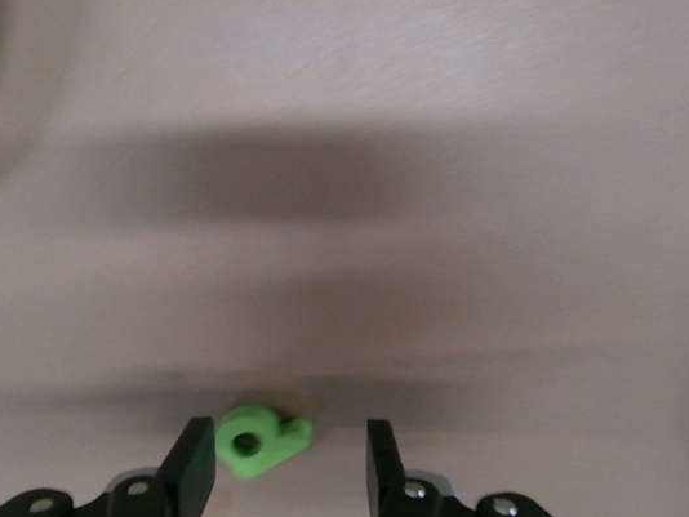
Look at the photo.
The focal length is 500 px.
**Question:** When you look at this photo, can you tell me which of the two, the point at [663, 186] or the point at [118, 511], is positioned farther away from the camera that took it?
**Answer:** The point at [663, 186].

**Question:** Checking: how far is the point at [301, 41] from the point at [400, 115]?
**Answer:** 0.037 meters.

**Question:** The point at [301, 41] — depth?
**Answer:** 0.151 meters.

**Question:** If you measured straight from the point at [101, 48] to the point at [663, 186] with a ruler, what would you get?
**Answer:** 0.181 meters.

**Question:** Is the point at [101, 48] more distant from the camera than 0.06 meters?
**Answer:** Yes.

